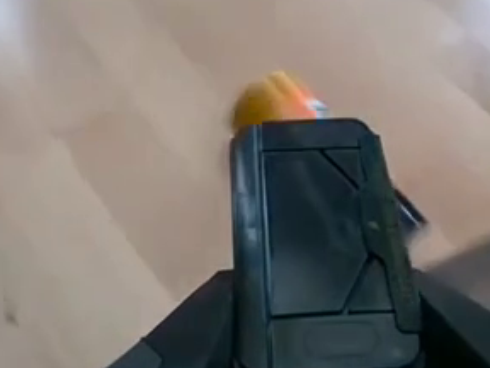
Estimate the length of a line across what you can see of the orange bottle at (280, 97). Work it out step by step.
Physical span ~ 4.2 cm
Endpoints: (233, 106), (310, 92)
Apparent span = sqrt((310 - 233)**2 + (106 - 92)**2) = 78 px
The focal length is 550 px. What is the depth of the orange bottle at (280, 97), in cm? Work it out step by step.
Depth = focal length * physical span / apparent span = 550 * 4.2 / 78 = 29.6 cm
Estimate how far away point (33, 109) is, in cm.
31.7
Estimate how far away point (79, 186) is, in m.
0.30
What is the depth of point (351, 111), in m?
0.35
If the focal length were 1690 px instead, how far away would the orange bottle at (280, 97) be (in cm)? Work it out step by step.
Depth = focal length * physical span / apparent span = 1690 * 4.2 / 78 = 91.0 cm
